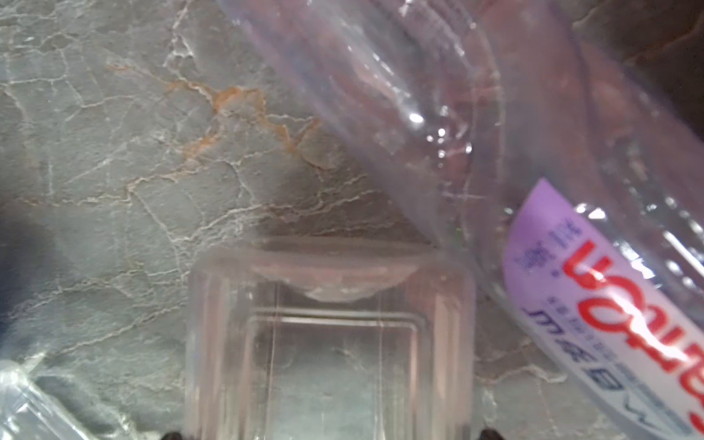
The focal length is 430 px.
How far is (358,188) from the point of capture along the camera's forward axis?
13.6 cm

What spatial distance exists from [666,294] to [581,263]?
0.053 feet

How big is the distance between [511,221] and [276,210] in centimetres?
7.2

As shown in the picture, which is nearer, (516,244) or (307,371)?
(516,244)

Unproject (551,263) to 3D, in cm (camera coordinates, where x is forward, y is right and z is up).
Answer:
(8.8, 3.9, -0.8)

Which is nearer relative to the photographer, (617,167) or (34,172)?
(617,167)

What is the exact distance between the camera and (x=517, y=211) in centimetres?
8.9

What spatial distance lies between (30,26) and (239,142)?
0.248 ft

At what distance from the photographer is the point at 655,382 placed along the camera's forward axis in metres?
0.091

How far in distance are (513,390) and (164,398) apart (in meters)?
0.109

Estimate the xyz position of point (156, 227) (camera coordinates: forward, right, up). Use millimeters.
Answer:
(133, -62, -2)

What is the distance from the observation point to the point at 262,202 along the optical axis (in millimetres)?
135

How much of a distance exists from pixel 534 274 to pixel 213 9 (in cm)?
11.6

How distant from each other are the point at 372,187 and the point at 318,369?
54mm

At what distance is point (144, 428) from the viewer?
133mm

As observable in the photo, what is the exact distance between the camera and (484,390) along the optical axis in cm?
13.8

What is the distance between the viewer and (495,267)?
0.316 ft

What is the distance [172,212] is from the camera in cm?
13.4

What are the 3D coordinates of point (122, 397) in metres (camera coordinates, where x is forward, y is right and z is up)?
(0.133, -0.072, -0.052)

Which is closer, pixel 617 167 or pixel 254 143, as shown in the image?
pixel 617 167

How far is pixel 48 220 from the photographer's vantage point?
0.132 m
